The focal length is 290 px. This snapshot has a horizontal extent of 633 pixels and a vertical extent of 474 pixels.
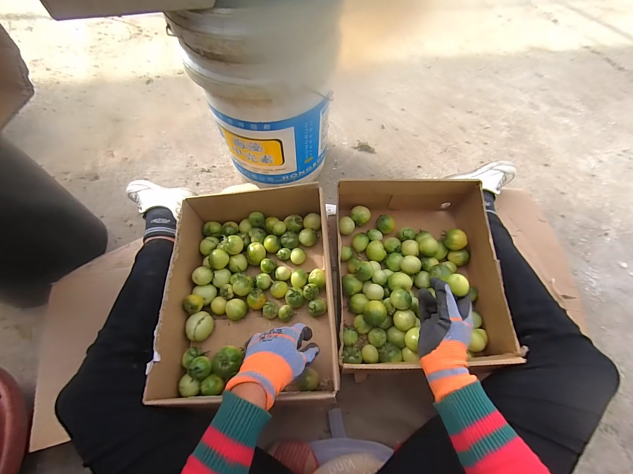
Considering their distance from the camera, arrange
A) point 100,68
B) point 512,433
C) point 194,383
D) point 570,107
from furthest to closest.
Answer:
point 100,68 > point 570,107 > point 194,383 > point 512,433

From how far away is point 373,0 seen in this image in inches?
58.55

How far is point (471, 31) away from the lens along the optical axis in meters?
1.25

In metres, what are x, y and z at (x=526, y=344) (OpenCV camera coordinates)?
(0.312, 0.161, 0.427)

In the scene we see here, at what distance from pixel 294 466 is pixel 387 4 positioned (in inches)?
75.07

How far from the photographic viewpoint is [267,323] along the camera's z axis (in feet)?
1.77

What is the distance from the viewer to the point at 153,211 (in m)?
0.65

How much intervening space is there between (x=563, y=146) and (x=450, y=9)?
957 mm

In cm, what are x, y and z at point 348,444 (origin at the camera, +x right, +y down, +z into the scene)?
(5.3, 34.7, 48.0)

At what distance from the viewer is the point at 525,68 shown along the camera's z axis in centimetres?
108.7

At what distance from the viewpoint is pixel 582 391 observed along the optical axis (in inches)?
14.88

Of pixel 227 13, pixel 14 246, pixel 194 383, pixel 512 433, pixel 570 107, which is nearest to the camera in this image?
pixel 512 433

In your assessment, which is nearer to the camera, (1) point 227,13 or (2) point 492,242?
(1) point 227,13

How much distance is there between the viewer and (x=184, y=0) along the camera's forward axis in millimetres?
382

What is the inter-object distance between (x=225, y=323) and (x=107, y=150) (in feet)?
2.40

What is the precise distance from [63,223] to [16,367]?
306 mm

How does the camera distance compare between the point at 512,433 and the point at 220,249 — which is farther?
the point at 220,249

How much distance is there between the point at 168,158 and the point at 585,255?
1165 millimetres

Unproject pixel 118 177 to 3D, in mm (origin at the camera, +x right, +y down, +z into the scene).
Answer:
(-575, -172, 830)

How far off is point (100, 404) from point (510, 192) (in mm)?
929

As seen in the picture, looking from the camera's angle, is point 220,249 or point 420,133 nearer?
point 220,249

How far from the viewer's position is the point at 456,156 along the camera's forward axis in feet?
2.87

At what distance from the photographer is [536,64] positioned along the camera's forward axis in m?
1.10
